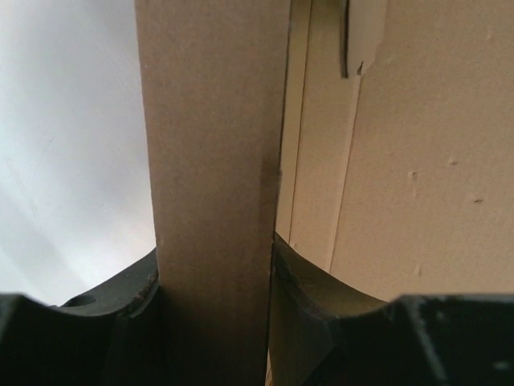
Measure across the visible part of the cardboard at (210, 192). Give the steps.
Actual size ≈ 2.8 cm
Endpoints: (152, 192), (277, 192)
Size in the image = 277 − 152 = 125 px
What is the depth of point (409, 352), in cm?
3.5
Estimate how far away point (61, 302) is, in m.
0.357
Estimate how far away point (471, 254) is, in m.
0.186
